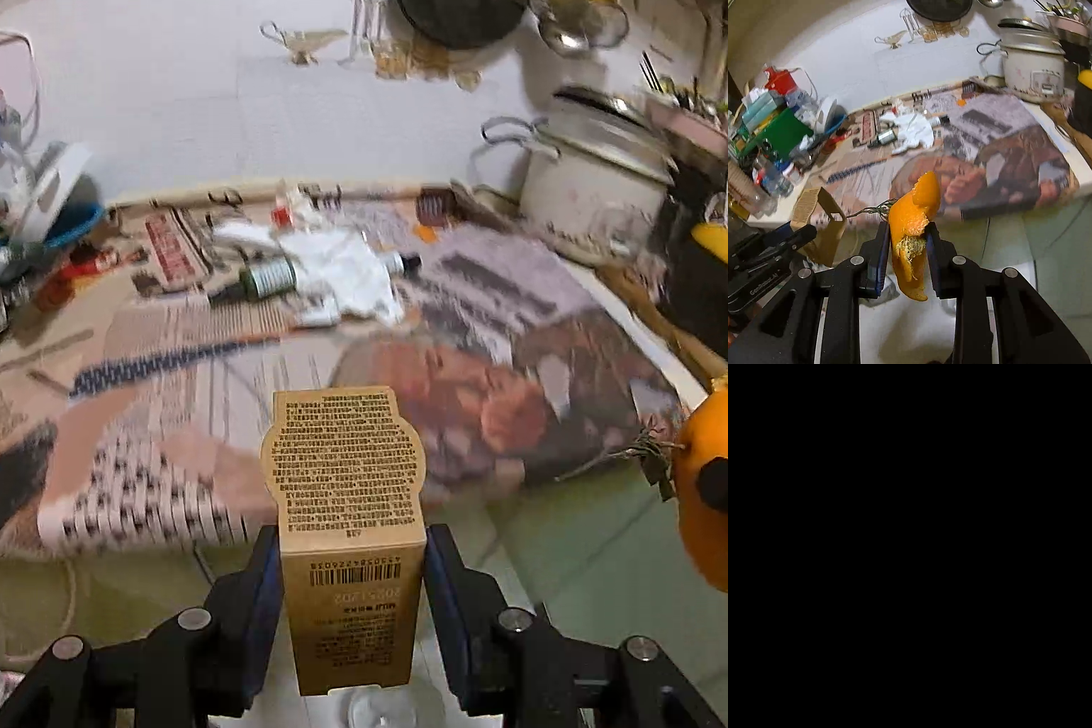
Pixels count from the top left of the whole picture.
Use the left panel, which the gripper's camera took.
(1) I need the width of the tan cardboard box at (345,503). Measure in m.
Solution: 0.037 m
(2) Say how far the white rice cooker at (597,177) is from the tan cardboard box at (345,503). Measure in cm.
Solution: 65.4 cm
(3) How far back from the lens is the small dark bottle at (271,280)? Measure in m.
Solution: 0.422 m
